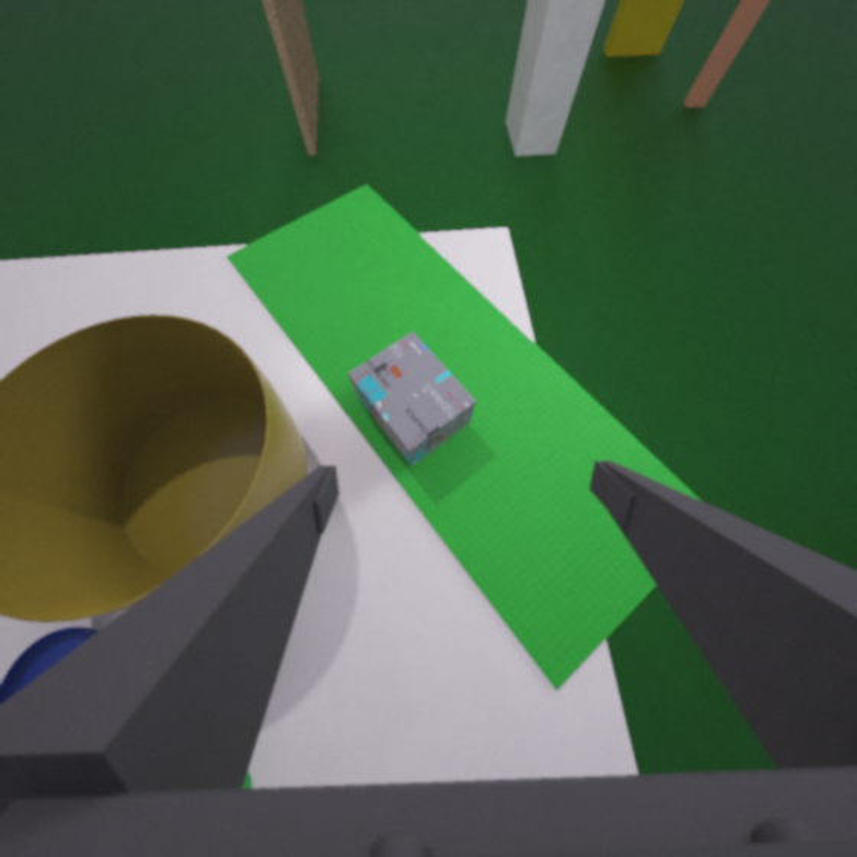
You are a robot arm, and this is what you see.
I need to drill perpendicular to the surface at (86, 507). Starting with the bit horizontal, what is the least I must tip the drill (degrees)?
10
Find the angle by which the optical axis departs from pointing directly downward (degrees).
20
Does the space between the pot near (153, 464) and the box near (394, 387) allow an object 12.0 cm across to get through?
No.
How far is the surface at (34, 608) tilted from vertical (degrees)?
2
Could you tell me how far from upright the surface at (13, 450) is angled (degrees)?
3
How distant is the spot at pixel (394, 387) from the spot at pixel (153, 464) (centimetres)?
28.1
